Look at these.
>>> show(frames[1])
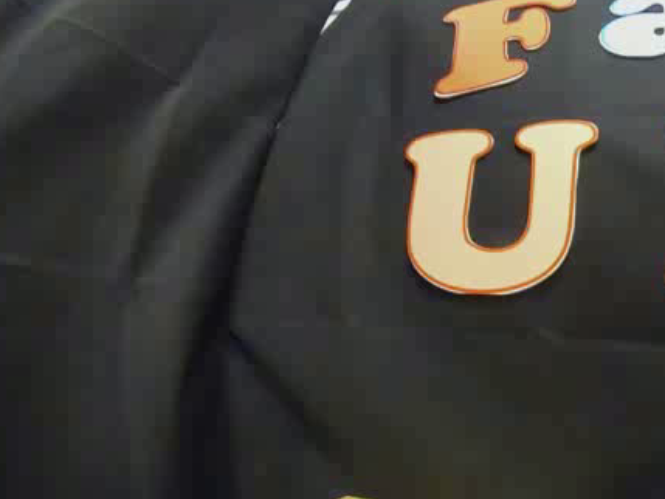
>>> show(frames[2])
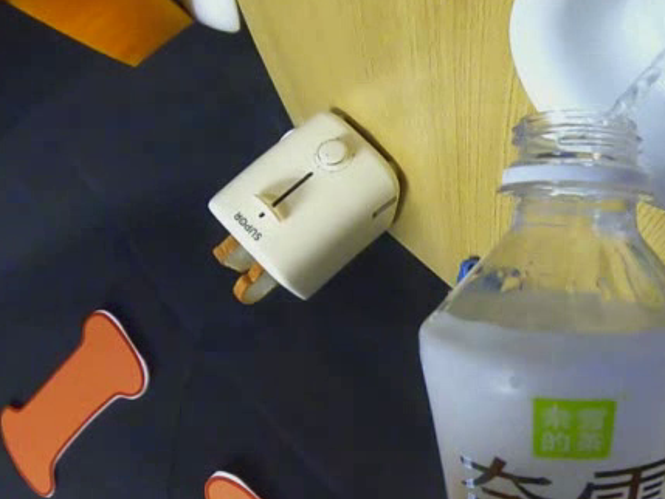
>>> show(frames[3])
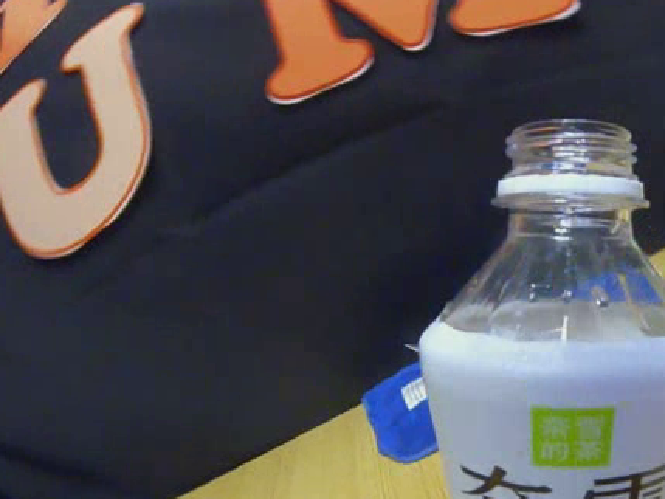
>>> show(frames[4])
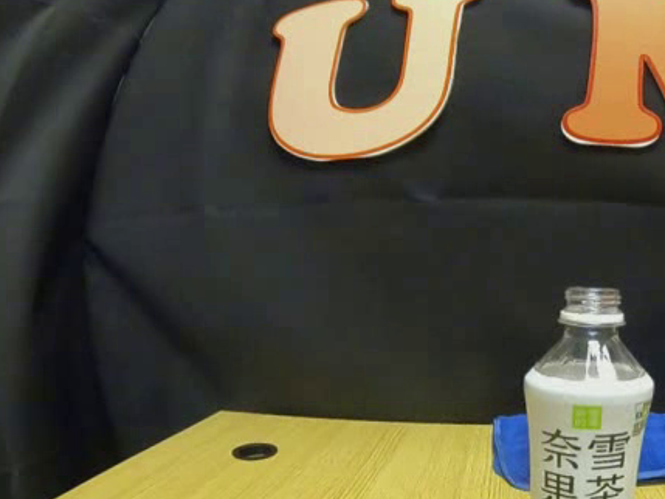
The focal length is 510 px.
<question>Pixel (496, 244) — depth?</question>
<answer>39.6 cm from the camera.</answer>
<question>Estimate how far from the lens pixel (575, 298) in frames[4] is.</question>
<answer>That's 13.4 cm.</answer>
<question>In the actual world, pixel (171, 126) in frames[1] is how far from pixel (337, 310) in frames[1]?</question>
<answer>It comes to 51.3 cm.</answer>
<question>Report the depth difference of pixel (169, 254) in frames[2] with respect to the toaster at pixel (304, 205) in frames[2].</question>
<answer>by 30.6 cm</answer>
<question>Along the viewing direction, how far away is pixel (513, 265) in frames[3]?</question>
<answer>Its depth is about 8.6 cm.</answer>
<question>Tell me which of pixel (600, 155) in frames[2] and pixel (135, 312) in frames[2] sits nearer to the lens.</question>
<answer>Pixel (600, 155) in frames[2], by the look of it.</answer>
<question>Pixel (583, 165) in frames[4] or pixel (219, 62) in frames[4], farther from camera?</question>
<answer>That would be pixel (219, 62) in frames[4].</answer>
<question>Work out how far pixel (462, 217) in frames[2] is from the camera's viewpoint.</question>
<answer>34.5 cm, roughly.</answer>
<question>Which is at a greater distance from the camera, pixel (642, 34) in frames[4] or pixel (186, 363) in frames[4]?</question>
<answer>Pixel (186, 363) in frames[4] is farther.</answer>
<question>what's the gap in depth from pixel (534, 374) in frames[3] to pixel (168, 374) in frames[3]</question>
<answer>It's 35.5 cm deeper.</answer>
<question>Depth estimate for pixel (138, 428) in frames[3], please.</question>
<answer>43.3 cm, roughly.</answer>
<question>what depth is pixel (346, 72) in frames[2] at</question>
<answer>Its depth is about 31.4 cm.</answer>
